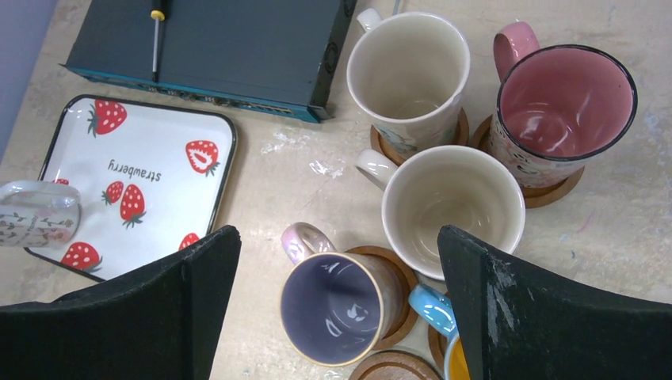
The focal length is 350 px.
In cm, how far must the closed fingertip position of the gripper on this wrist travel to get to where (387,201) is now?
10.2

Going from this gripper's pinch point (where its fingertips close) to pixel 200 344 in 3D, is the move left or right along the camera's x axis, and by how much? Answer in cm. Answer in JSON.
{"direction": "left", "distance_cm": 4.3}

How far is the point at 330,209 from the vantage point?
1.356ft

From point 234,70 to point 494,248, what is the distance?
0.420 meters

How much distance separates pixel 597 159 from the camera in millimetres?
339

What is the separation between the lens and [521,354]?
82 mm

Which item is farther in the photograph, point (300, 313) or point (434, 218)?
point (434, 218)

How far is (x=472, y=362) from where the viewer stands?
113mm

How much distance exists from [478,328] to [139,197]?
52.1 centimetres

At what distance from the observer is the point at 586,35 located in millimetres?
363

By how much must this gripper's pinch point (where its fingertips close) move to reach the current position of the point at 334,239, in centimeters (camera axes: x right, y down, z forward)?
(-0.7, 3.6, 25.5)

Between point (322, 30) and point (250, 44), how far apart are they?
98 millimetres

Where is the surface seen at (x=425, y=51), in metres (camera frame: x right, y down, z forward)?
(0.071, -0.123, 0.293)

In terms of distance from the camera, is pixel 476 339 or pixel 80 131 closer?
pixel 476 339

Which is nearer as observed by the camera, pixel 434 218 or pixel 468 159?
pixel 468 159

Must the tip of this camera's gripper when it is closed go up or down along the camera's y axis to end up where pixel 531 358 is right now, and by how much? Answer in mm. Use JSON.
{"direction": "down", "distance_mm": 22}

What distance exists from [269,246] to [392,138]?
0.704ft

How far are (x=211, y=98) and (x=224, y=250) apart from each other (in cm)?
38.1

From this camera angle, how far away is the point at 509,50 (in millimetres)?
273

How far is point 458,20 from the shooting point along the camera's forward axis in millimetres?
409

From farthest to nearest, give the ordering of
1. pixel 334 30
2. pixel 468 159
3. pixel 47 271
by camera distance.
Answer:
1. pixel 47 271
2. pixel 334 30
3. pixel 468 159

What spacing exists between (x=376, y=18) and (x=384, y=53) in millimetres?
31

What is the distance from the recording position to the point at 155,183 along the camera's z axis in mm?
497

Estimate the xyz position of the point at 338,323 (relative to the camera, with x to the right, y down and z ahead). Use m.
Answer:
(-0.004, 0.137, 0.368)

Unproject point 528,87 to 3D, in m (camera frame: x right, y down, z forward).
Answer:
(0.153, -0.089, 0.282)

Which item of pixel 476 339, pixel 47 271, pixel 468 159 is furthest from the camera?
pixel 47 271

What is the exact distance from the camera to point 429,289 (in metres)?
0.277
